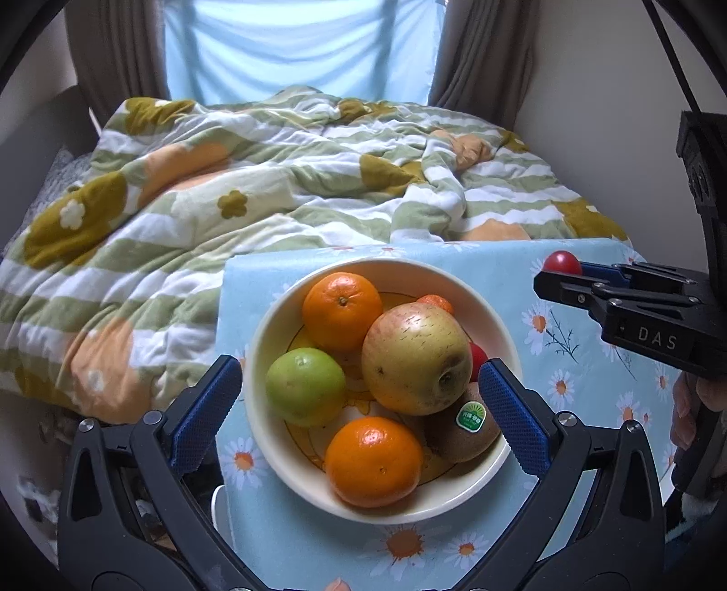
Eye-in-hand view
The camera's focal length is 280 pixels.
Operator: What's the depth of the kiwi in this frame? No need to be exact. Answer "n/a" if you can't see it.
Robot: 6 in, roughly.
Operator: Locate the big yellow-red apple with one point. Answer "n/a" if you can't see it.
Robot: (416, 359)
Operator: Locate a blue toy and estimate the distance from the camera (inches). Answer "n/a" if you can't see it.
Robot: n/a
